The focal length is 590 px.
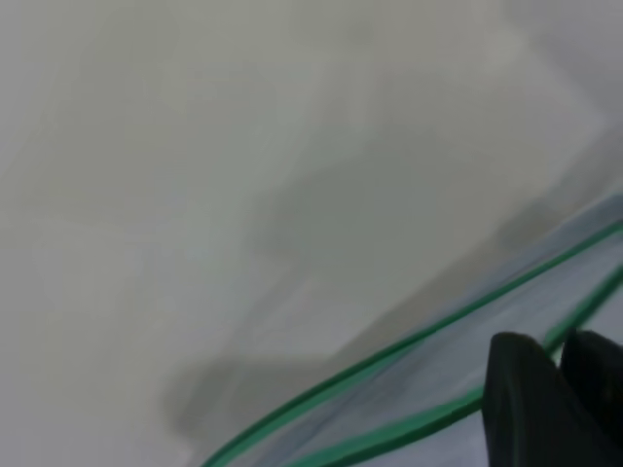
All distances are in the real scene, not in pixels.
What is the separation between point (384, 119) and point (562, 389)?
18.3 cm

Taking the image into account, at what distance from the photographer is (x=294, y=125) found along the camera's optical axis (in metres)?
0.262

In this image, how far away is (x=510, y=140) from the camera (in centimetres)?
27.0

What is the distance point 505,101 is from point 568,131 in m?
0.032

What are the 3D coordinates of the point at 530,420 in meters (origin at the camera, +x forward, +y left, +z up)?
(0.091, -0.032, -0.027)

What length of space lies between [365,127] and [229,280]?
90mm

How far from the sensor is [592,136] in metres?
0.278

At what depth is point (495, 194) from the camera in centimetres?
26.6

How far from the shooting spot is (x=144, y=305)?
0.250 m

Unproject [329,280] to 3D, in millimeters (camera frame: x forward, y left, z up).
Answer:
(257, -5, -17)

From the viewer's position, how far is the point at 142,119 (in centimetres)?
26.5

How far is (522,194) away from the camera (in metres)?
0.268

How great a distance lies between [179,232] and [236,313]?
0.140 ft

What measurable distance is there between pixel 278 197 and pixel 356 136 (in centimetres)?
4.4

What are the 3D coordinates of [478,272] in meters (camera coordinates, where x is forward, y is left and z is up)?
(0.287, -0.077, -0.016)

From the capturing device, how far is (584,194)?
10.77 inches

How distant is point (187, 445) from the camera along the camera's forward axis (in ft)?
0.782

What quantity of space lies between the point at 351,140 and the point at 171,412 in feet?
0.449
